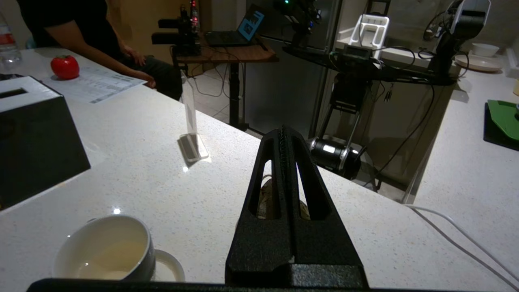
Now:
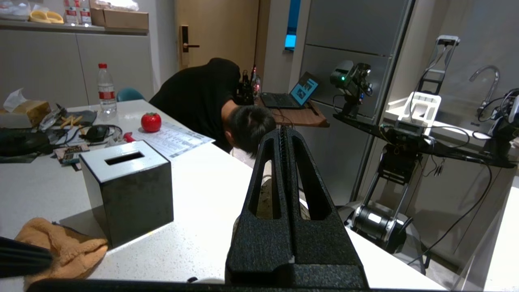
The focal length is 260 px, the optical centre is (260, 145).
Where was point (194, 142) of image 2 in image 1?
[122, 85]
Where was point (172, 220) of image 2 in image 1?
[88, 167]
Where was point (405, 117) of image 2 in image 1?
[354, 42]
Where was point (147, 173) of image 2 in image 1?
[31, 111]
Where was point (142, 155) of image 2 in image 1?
[25, 91]
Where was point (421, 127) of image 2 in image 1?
[369, 50]
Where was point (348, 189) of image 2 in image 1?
[306, 126]
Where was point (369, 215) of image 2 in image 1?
[324, 147]
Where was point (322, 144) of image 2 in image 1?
[276, 83]
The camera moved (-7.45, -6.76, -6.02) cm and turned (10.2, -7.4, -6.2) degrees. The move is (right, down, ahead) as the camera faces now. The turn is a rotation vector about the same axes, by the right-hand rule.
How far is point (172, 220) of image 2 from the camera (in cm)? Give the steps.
Match in image 1: (88, 167)
Lens distortion: small
Corrected for the turn = (88, 167) rotated by (-10.2, 7.4, 6.2) degrees = (126, 195)
Disparity in x = 126 - 172 = -46 px
Pixels from centre = 126 - 260 = -134 px
Depth = (focal length * move right - pixels from centre * move ahead) / disparity = (260 * (-7.45) - (-134) * (-6.02)) / (-46) = (-1937 - 806.68) / (-46) = -2743.68 / (-46) = 59.6 cm
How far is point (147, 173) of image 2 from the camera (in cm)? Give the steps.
Match in image 1: (31, 111)
Lens distortion: small
Corrected for the turn = (31, 111) rotated by (-10.2, 7.4, 6.2) degrees = (89, 138)
Disparity in x = 89 - 147 = -58 px
Pixels from centre = 89 - 260 = -171 px
Depth = (focal length * move right - pixels from centre * move ahead) / disparity = (260 * (-7.45) - (-171) * (-6.02)) / (-58) = (-1937 - 1029.42) / (-58) = -2966.42 / (-58) = 51.1 cm
